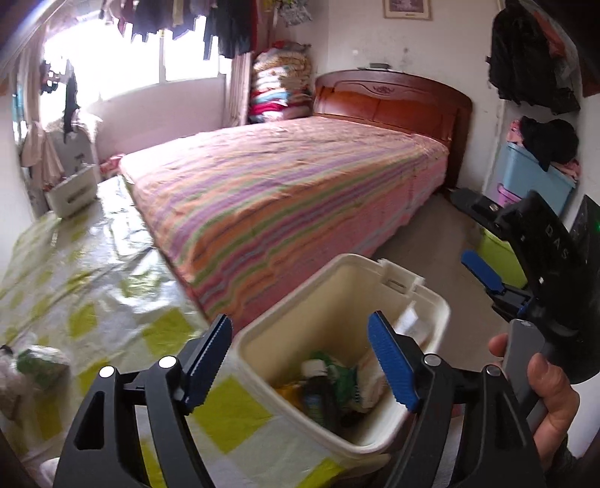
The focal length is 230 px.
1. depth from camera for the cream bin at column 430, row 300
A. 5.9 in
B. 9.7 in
B
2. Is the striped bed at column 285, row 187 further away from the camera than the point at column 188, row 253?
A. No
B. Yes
B
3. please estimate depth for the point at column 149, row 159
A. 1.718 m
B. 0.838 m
B
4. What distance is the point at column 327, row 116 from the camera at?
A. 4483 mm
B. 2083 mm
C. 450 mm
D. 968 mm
B
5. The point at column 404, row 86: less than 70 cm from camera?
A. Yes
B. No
B
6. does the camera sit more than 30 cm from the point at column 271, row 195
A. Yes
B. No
A
